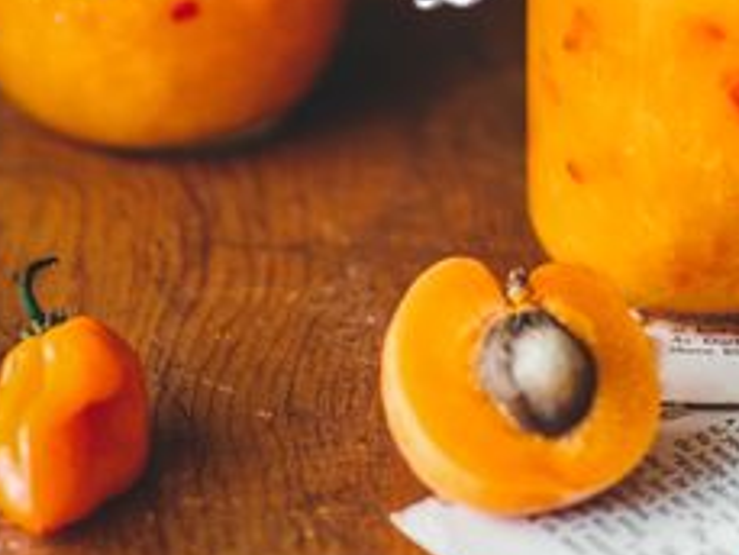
* **distance from camera to the ripe apricot located at x=517, y=385:** 71 cm
* **distance from camera to the orange habanero pepper located at x=62, y=417:** 71 cm
* **distance from camera to the spot at pixel x=298, y=356:** 76 cm
* **distance from camera to the spot at pixel x=153, y=314:** 77 cm
